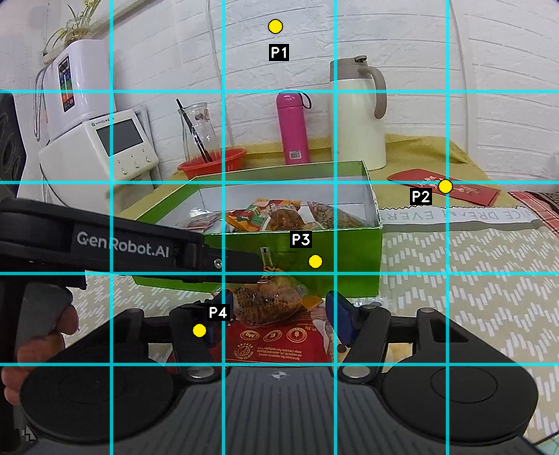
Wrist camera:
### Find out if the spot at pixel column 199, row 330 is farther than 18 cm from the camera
nope

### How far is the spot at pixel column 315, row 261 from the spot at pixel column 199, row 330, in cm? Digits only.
14.3

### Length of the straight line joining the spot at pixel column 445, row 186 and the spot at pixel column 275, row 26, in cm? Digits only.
56.6

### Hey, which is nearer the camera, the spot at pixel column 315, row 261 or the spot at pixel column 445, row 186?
spot at pixel column 315, row 261

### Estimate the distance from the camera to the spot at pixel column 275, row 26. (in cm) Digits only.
54.9

